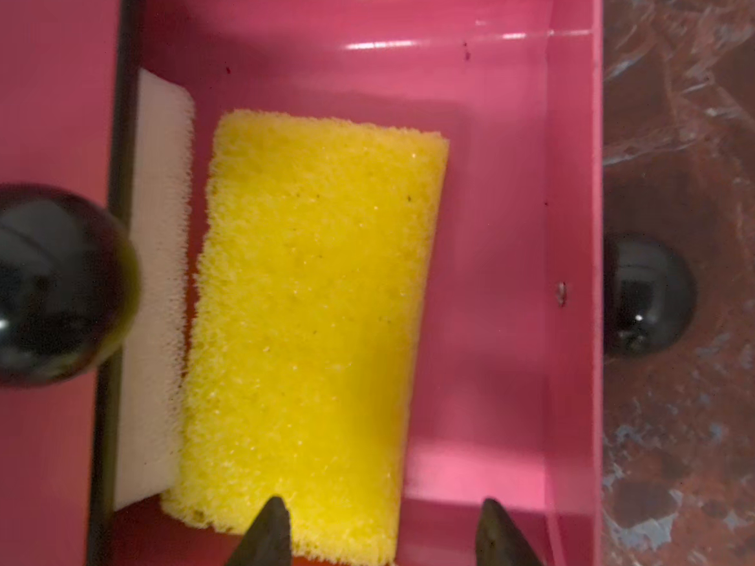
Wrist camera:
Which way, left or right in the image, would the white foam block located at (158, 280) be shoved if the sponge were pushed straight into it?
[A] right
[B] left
[B]
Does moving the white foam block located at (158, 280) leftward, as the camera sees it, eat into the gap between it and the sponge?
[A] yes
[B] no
[B]
